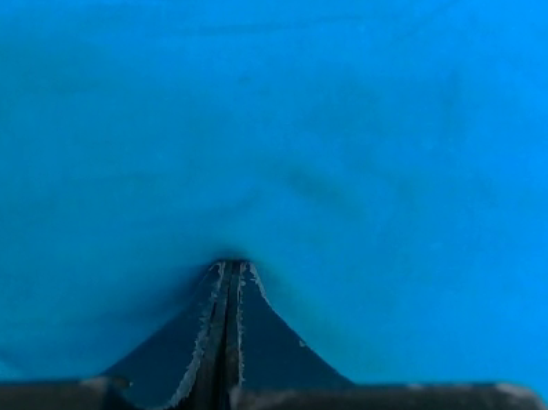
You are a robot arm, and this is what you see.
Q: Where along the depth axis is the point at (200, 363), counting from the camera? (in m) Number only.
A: 0.082
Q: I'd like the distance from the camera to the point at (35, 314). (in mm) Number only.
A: 137
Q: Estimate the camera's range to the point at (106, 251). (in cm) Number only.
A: 13.9
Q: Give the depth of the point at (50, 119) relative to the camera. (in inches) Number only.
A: 5.2
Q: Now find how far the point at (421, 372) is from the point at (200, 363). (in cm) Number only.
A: 9.8
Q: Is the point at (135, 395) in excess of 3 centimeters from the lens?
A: Yes
